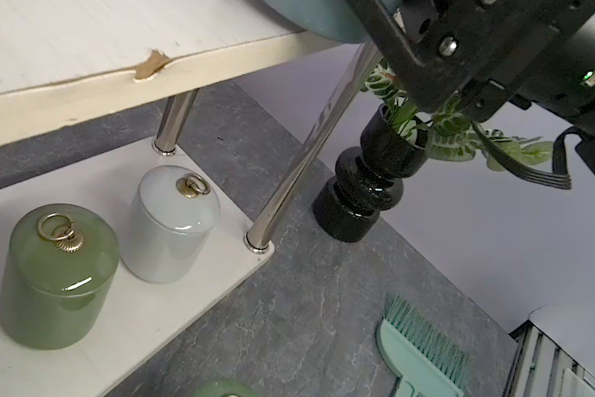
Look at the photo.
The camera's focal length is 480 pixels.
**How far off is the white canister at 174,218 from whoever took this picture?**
39.1 cm

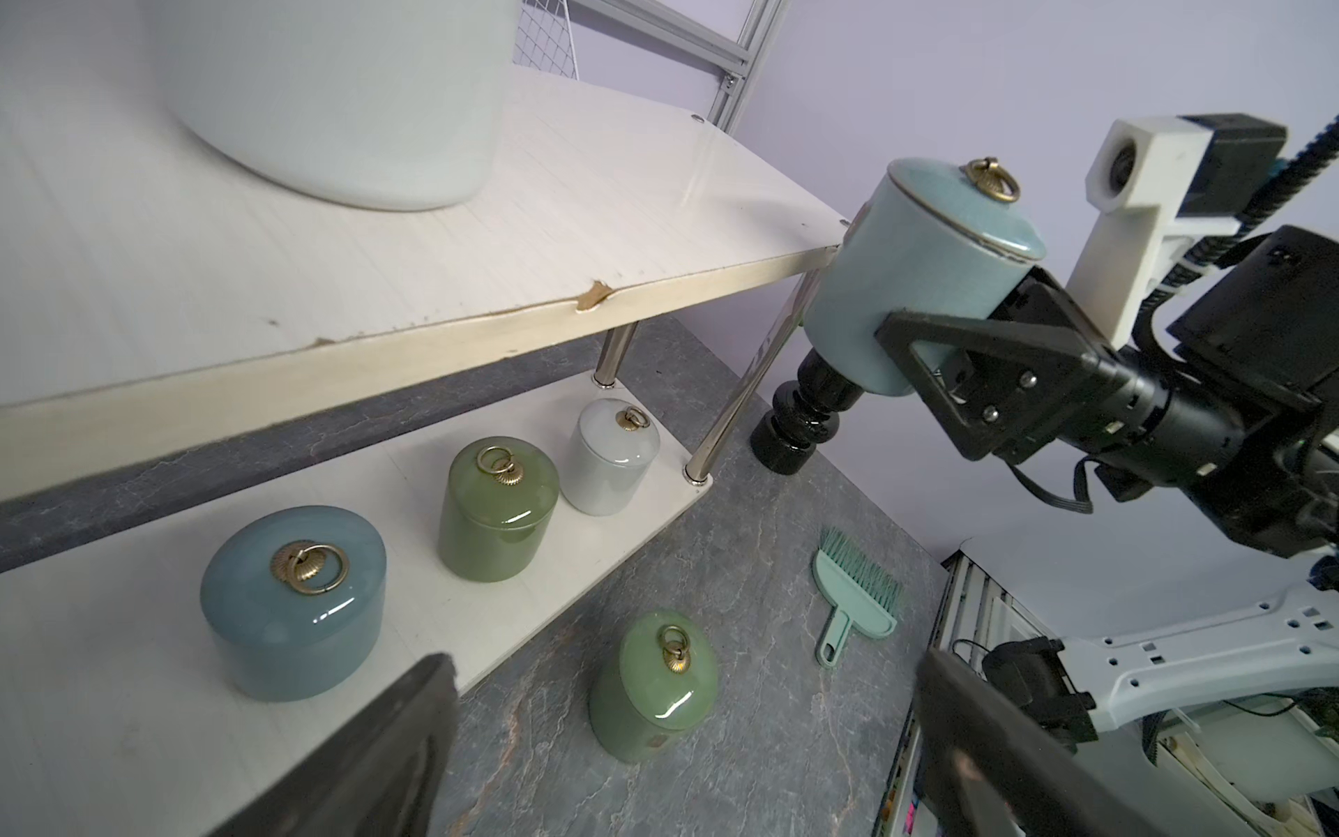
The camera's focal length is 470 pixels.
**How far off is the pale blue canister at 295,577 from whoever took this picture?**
22.9 cm

